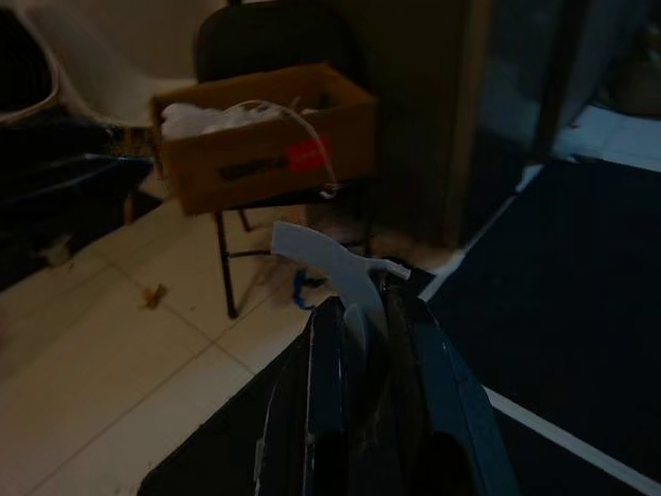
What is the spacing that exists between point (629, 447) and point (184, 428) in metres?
0.896

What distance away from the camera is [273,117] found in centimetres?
84.7

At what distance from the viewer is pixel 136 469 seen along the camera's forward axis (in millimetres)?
894

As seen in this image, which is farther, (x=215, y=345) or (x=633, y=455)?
(x=215, y=345)

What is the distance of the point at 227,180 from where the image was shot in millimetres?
889

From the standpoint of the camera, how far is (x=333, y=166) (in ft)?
3.069

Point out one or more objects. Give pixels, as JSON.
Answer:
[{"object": "white scrap", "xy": [329, 260]}]

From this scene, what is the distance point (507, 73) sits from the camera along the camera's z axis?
1.054 metres

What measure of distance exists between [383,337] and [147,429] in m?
1.035

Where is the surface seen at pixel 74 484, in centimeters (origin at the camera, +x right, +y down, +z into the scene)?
(-51.9, 48.2, 88.6)

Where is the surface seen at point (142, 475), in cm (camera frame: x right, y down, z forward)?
(-38.1, 46.2, 88.3)

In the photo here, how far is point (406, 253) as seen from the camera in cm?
131.7

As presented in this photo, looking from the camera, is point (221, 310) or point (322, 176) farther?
point (221, 310)

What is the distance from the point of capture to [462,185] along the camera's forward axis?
3.724ft

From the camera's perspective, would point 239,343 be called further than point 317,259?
Yes

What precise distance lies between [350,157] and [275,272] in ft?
1.685

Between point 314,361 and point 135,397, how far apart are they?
110.8 cm

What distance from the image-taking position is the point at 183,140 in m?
0.833
